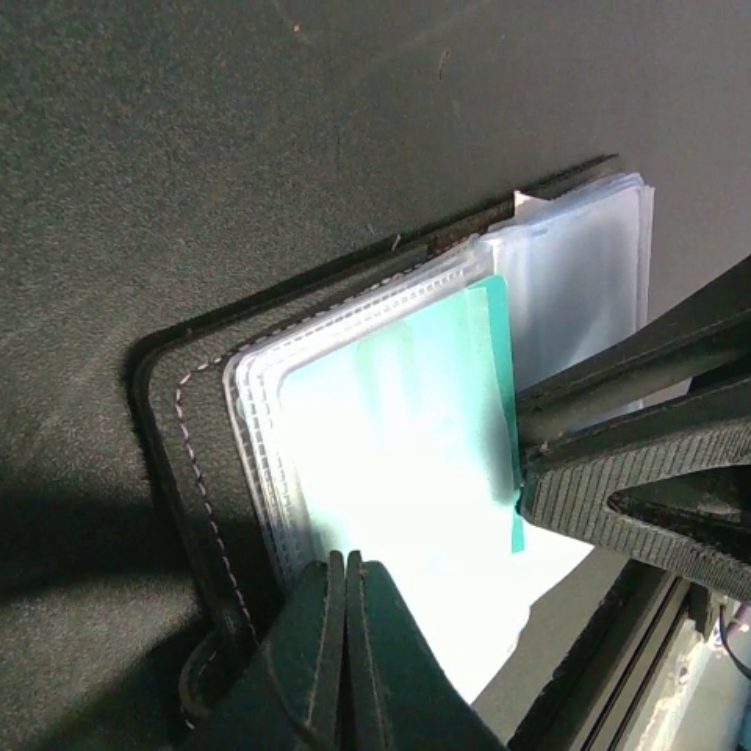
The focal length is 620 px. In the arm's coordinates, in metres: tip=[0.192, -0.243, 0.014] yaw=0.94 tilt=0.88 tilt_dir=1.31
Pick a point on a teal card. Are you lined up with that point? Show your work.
Teal card: pixel (410, 421)
Spot straight below the gripper: (305, 574)
Offset right in the picture ≈ 0.015 m
Offset up in the picture ≈ 0.025 m
Picture right, in the arm's axes = (cos(yaw), sin(yaw)) = (cos(0.94), sin(0.94)) = (0.590, 0.808)
Picture up, in the arm's axes = (-sin(yaw), cos(yaw)) = (-0.808, 0.590)
Move = offset right × picture right + offset up × picture up = 0.015 × (0.590, 0.808) + 0.025 × (-0.808, 0.590) = (-0.011, 0.027) m
Goal = tip + move = (0.192, -0.243) + (-0.011, 0.027) = (0.181, -0.216) m
Distance to move = √((-0.011)² + 0.027²) = 0.029 m
Lined up (within 0.02 m)? 0.029 ≥ 0.02, so no
